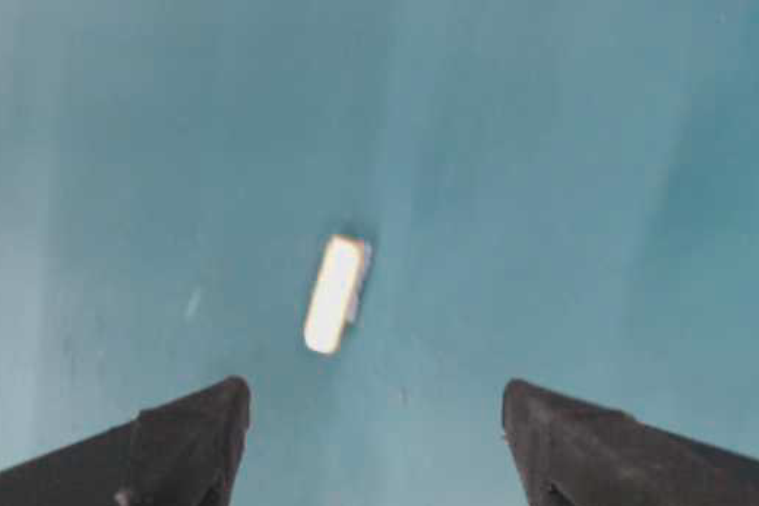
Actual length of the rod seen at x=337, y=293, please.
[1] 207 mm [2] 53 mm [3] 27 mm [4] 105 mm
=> 3
